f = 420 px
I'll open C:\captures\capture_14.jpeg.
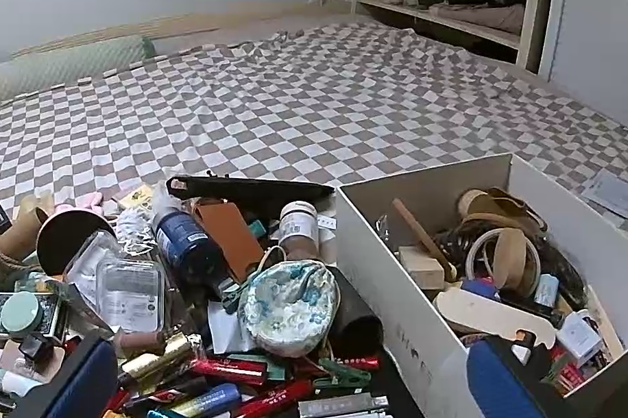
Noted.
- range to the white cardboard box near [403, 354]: 359 mm
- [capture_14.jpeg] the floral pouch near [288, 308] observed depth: 394 mm
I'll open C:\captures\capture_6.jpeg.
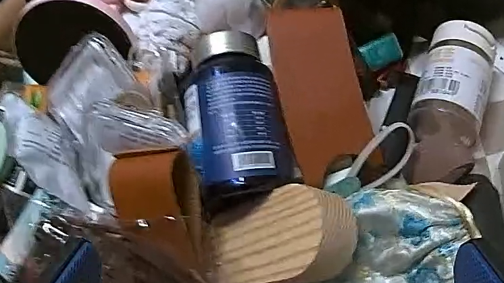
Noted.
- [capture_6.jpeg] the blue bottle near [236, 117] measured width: 49 mm
